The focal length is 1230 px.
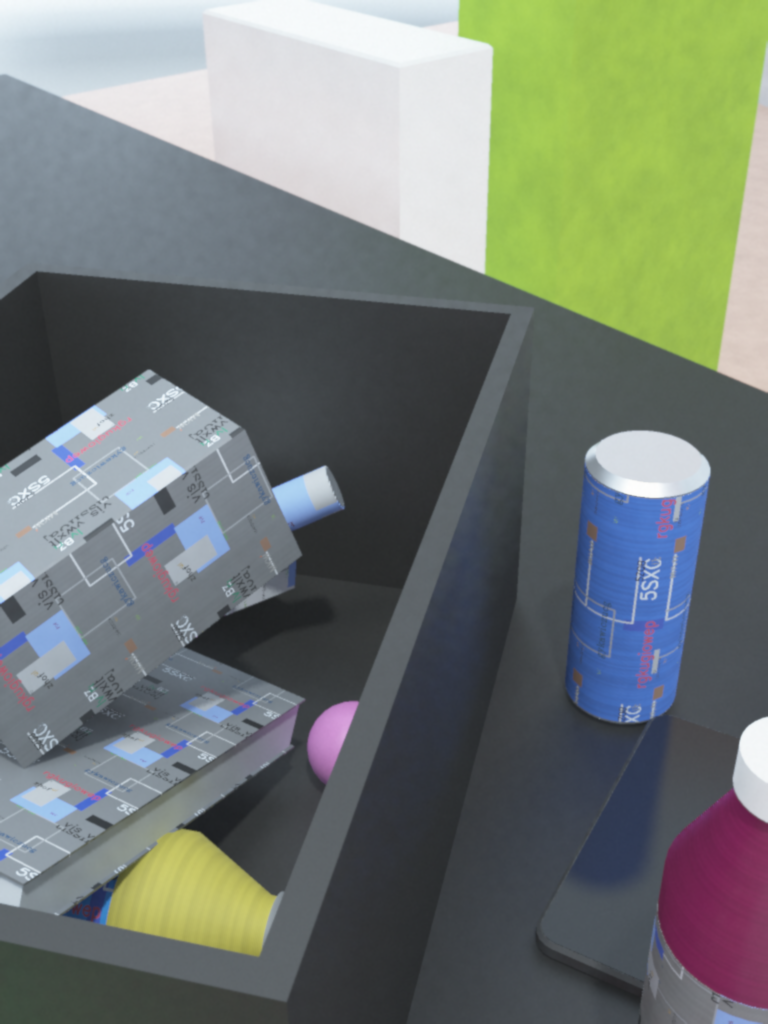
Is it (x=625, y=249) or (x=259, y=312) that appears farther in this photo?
(x=625, y=249)

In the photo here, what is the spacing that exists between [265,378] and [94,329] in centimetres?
9.3

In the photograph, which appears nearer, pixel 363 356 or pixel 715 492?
pixel 363 356

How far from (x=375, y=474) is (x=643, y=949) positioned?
0.270 m

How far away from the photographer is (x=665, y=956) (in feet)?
1.182

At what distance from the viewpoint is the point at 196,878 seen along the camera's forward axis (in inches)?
17.13

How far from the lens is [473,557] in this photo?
473 millimetres

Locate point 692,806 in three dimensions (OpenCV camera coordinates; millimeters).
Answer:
(133, 127, 528)

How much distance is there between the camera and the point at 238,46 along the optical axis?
155.3cm

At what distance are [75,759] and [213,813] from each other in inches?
4.32

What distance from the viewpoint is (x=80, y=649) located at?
0.421 meters

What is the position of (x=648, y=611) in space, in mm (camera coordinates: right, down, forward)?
(117, 44, 542)

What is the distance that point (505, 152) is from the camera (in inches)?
63.24

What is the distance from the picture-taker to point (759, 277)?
130.48 inches

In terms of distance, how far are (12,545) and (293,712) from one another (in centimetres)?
16.1

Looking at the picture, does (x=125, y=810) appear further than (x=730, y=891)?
Yes

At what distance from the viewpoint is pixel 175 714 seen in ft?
1.607

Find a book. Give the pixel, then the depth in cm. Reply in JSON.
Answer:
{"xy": [134, 777], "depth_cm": 43.8}
